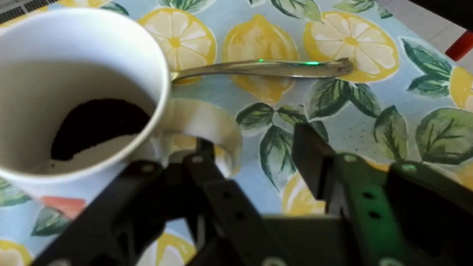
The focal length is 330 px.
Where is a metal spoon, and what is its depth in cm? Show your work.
Position in the image: (265, 67)
Opposite edges: (179, 71), (352, 67)
Apparent size = sqrt((352 - 179)**2 + (71 - 67)**2) = 173 px
Physical size ~ 13.6 cm
Distance from the camera = focal length * physical size / apparent size = 330 * 13.6 / 173 = 25.9 cm
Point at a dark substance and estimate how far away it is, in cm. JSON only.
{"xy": [105, 119], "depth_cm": 18.3}
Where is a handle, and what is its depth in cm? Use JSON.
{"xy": [195, 119], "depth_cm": 15.9}
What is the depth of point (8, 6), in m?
1.260
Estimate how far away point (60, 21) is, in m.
0.147
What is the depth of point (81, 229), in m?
0.088
